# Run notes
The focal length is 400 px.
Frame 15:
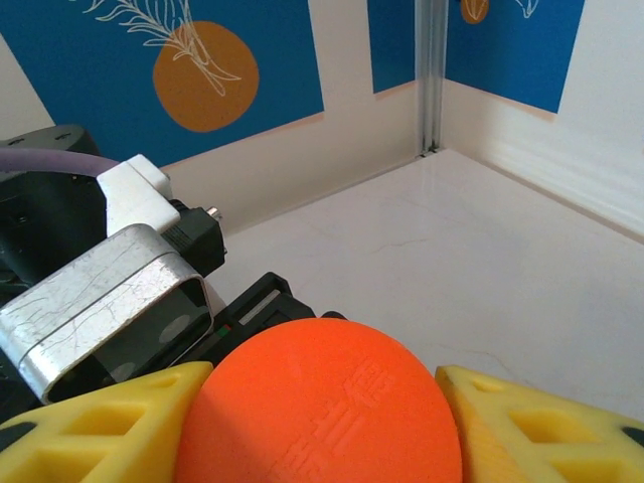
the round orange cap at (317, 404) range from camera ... 7.0 centimetres
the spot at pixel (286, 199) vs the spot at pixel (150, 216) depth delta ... 68.1 centimetres
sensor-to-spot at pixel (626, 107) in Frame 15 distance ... 50.3 centimetres
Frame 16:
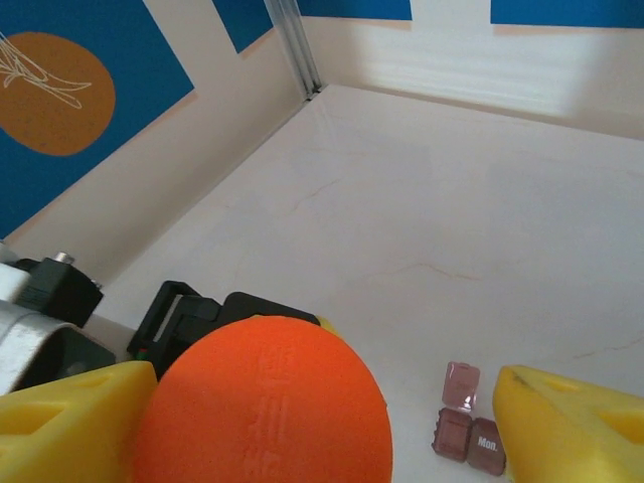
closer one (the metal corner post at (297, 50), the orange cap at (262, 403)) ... the orange cap
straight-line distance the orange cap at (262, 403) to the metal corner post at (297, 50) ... 83.6 centimetres
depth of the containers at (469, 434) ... 33.3 centimetres
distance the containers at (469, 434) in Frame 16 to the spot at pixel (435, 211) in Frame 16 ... 27.9 centimetres
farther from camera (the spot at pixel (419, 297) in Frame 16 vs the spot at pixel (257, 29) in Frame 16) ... the spot at pixel (257, 29) in Frame 16
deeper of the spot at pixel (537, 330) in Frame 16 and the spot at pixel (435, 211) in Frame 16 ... the spot at pixel (435, 211) in Frame 16
